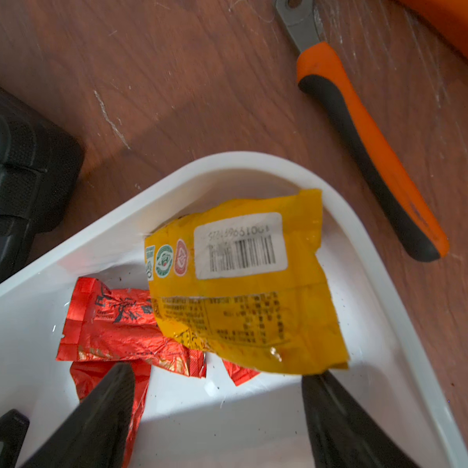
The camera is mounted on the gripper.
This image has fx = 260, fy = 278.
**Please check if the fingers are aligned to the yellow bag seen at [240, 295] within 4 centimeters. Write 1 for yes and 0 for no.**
1

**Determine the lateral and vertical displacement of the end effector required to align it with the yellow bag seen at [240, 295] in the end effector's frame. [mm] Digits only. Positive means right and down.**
[7, -28]

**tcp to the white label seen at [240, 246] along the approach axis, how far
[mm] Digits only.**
18

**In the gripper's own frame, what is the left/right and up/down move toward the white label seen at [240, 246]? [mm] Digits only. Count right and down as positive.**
[7, -42]

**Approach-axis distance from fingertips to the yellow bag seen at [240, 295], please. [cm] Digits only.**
1.0

